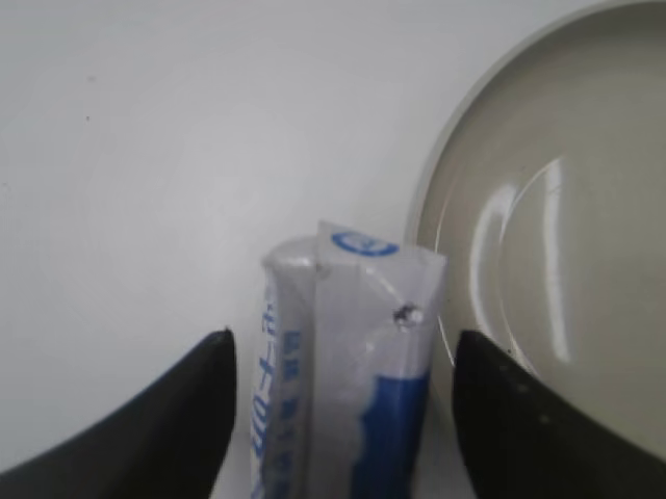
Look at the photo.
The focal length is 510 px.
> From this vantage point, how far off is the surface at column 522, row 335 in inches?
The depth is 7.0 inches.
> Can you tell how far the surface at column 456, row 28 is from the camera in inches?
7.8 inches.
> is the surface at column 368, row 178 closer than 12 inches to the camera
yes
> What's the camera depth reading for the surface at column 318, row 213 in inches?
Roughly 7.4 inches.
